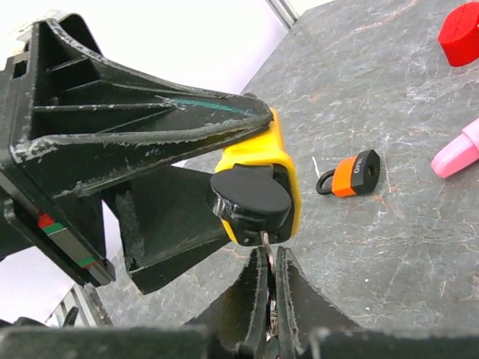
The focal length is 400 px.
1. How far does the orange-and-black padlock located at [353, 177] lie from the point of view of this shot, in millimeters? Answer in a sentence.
The orange-and-black padlock located at [353, 177] sits about 389 mm away.
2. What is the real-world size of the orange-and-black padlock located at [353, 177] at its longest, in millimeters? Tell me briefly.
About 71 mm.
